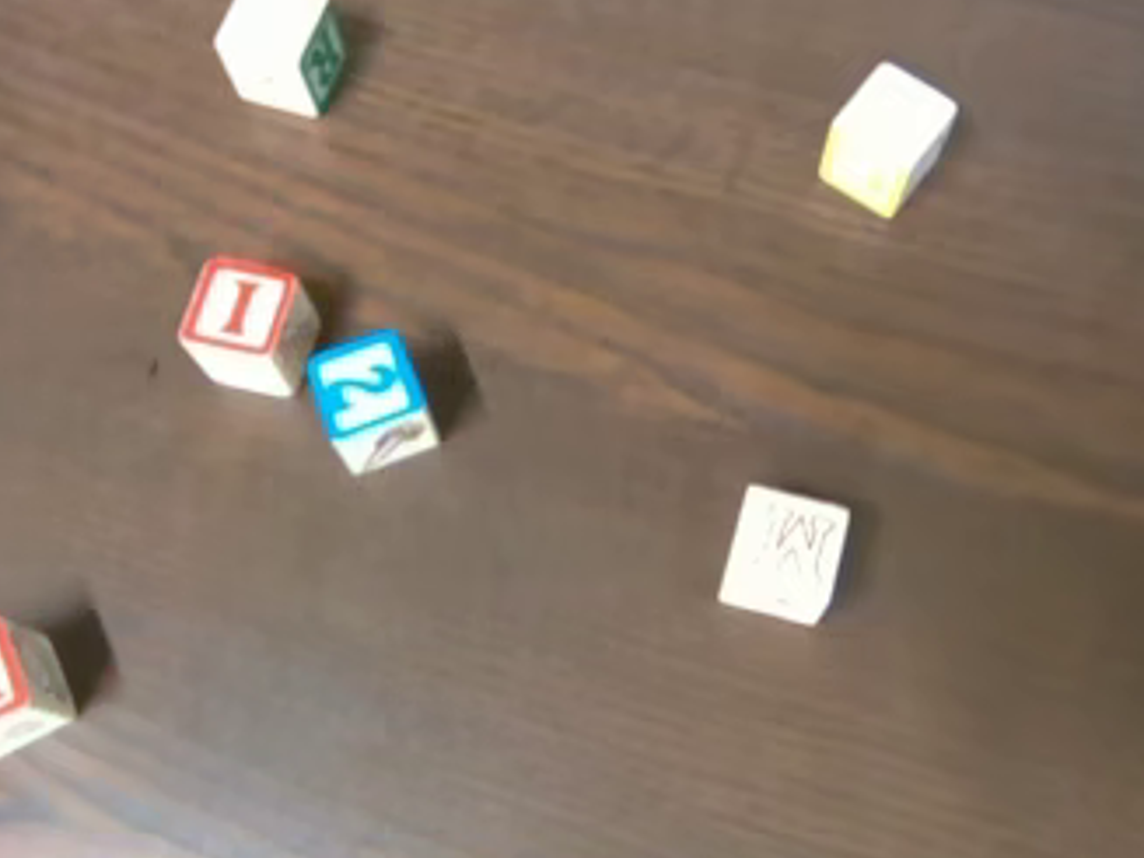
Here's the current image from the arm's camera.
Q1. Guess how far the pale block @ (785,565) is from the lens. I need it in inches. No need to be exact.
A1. About 13 inches from the camera.

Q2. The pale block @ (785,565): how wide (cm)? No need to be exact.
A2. The pale block @ (785,565): about 3 centimeters.

